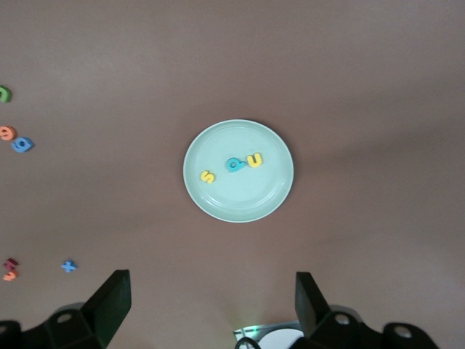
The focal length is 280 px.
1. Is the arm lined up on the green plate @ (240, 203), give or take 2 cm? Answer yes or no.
no
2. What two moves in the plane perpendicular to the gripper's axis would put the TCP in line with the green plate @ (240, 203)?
right 2.7 cm and down 3.8 cm
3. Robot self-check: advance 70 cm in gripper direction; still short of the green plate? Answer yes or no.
no
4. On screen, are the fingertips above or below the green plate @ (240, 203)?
below
